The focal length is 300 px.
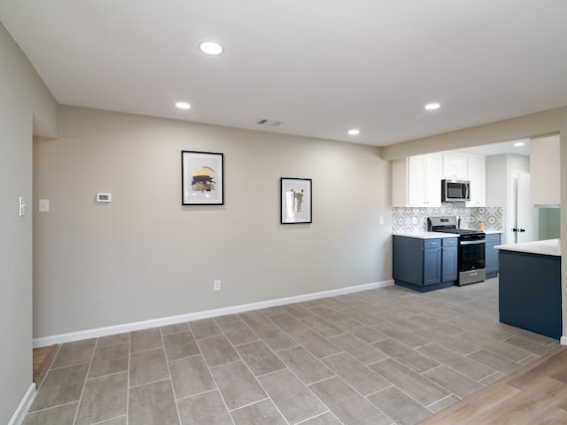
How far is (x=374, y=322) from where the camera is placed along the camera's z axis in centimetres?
358

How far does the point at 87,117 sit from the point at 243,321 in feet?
9.28

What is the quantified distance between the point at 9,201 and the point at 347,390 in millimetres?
2601

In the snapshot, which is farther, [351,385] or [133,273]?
[133,273]

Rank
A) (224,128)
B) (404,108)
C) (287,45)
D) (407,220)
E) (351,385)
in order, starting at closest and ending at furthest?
(287,45)
(351,385)
(404,108)
(224,128)
(407,220)

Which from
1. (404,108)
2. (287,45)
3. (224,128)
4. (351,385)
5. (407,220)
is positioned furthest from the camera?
(407,220)

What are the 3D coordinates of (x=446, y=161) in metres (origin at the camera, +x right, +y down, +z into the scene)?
(3.04, -0.94, 5.53)

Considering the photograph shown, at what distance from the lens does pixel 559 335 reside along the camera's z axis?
3.02 metres

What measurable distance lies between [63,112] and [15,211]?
162 centimetres

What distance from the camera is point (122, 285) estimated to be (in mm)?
3400

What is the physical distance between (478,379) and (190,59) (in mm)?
3285

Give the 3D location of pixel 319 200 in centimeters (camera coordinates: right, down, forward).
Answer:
(56, -18, 462)

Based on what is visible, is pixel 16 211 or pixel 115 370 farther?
pixel 115 370

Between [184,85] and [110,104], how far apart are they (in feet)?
3.38

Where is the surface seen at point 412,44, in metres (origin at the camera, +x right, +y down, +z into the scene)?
(0.82, -1.07, 1.90)

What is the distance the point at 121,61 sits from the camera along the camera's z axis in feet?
7.29

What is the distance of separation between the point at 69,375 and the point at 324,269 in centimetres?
322

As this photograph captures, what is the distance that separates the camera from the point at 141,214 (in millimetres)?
3481

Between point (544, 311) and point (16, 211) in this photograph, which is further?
point (544, 311)

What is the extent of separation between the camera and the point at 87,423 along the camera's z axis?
1.99 m

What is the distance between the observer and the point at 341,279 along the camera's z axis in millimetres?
4806

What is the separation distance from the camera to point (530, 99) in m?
2.77

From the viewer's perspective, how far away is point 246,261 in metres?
4.06
